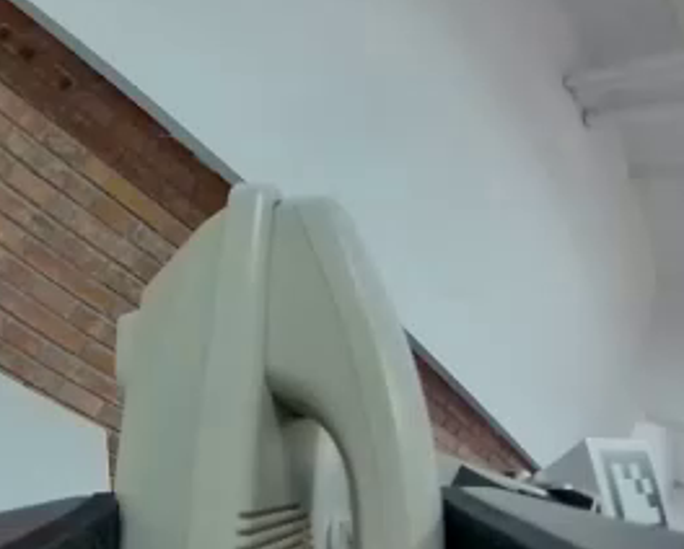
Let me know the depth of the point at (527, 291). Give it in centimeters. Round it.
approximately 148 cm

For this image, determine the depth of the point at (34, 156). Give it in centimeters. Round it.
approximately 70 cm

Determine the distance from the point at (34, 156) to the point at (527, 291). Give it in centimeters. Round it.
approximately 163 cm

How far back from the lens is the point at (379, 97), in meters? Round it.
approximately 1.02 m

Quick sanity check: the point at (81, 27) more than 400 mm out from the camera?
yes

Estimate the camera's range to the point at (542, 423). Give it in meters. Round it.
approximately 1.71 m

